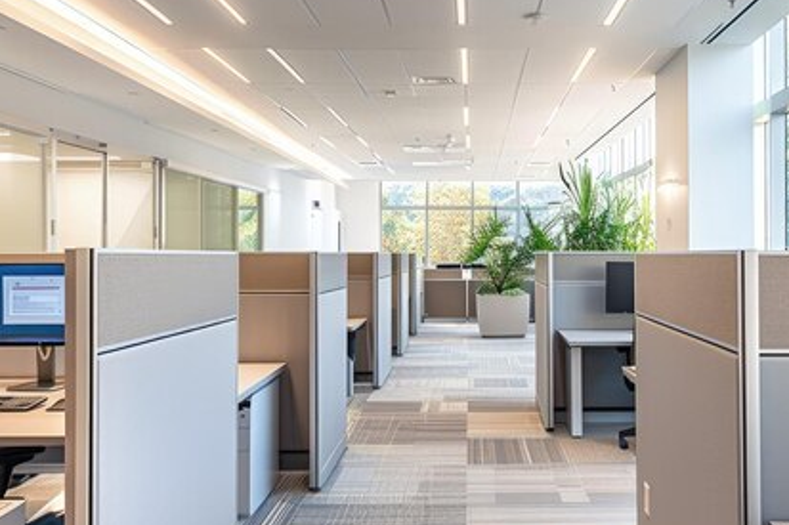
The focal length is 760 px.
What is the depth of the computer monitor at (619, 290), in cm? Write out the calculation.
Opposite edges: (619, 260), (619, 314)
Actual size ~ 32.9 cm
Apparent size = 314 - 260 = 54 px
Depth = focal length * actual size / apparent size = 760 * 32.9 / 54 = 463.0 cm
